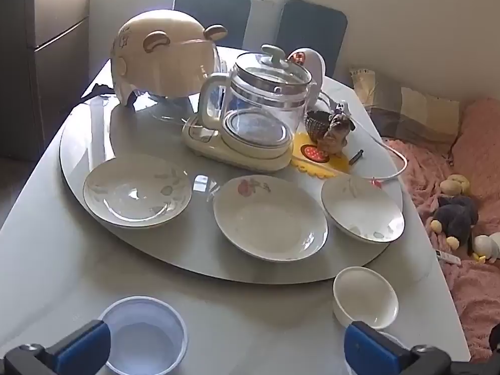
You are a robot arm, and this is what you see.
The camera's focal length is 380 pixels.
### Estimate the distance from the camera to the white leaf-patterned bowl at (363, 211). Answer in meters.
0.749

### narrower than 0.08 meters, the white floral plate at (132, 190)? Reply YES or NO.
NO

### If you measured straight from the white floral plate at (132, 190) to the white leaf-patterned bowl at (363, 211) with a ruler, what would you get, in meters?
0.462

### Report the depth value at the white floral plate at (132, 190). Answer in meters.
0.659

